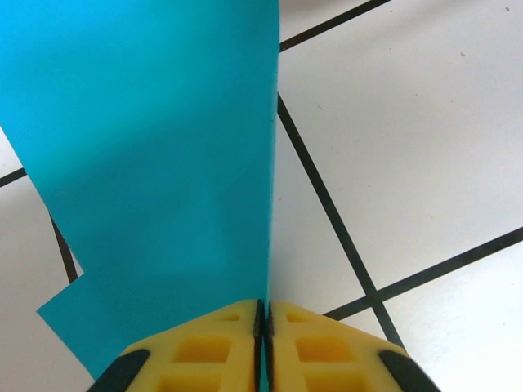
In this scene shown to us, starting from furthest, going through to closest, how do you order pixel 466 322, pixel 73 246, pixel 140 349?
pixel 73 246 > pixel 466 322 > pixel 140 349

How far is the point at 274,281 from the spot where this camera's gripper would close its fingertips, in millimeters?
21

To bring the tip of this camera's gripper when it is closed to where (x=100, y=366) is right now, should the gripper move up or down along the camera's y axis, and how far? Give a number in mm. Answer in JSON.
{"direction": "down", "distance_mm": 27}

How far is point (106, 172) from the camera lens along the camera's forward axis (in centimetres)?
12.6

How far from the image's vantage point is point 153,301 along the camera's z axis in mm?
118

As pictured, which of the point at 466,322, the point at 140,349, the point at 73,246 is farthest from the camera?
the point at 73,246

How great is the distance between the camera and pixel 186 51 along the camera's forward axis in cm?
13.1

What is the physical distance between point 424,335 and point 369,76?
0.093 meters

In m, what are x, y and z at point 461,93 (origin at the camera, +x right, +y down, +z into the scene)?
(0.073, -0.038, 0.116)

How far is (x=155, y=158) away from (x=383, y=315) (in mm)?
100

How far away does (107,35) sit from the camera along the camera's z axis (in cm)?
13.6

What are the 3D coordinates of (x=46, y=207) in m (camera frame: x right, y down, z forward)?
(-0.085, 0.004, 0.129)

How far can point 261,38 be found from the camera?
12.9cm

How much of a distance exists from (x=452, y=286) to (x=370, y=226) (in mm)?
32

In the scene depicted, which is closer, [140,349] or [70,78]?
[140,349]

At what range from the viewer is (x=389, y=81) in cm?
12.1

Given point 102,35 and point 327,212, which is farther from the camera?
point 102,35

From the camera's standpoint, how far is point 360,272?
0.111 m

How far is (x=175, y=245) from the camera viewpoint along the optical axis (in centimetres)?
11.9

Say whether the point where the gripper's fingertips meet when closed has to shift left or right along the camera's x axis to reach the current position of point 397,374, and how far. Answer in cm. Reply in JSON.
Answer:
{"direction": "right", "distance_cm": 2.2}

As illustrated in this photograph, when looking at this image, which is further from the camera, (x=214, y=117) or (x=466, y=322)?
(x=214, y=117)

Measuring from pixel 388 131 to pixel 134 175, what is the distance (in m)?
0.097

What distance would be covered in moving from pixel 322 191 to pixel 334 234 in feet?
0.053

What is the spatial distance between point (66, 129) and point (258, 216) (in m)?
0.088

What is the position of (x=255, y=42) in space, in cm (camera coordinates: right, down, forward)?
(-0.2, -6.3, 12.9)

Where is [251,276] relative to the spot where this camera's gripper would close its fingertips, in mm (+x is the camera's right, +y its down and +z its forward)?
(-5, -6, 22)

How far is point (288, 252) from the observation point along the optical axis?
115 mm
